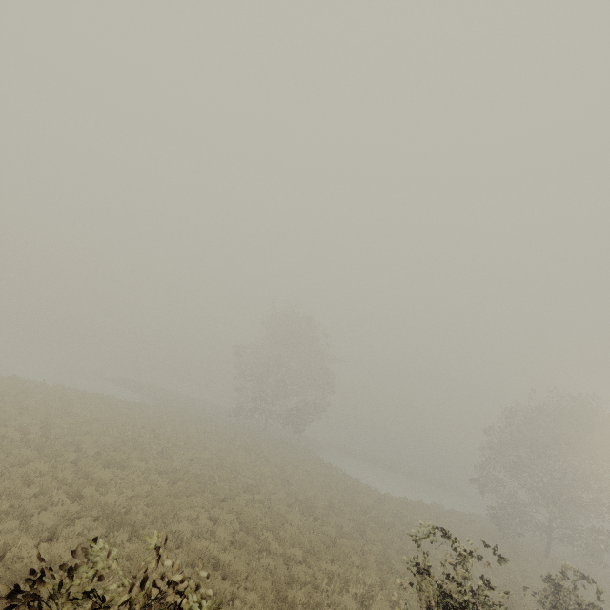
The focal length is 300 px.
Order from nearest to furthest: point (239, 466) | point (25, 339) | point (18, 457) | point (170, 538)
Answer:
1. point (170, 538)
2. point (18, 457)
3. point (239, 466)
4. point (25, 339)

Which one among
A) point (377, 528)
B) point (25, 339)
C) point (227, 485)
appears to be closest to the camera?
point (227, 485)

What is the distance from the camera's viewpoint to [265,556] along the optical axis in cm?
1088

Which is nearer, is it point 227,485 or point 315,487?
point 227,485

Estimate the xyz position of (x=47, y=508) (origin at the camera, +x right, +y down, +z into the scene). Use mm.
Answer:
(-8196, 6469, 9695)

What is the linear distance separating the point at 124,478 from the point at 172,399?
3066 centimetres

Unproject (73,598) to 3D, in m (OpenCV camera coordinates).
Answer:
(-2.56, 3.25, 3.38)

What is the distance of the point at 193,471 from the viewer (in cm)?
1619

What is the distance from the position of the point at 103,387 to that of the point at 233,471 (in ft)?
82.3

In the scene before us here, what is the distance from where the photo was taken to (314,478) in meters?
25.1

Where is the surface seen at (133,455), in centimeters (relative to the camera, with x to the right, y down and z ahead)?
(-879, 771, 1566)

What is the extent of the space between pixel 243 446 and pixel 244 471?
8279 millimetres

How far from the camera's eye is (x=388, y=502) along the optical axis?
2697 cm

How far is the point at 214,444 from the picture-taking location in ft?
78.1

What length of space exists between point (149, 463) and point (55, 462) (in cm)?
403

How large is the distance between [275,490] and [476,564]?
1235 centimetres

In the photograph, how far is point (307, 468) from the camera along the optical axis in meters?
28.1

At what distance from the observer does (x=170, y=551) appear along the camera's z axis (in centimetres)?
955

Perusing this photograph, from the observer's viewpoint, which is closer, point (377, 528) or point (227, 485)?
point (227, 485)

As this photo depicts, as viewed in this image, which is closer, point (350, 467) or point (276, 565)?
point (276, 565)
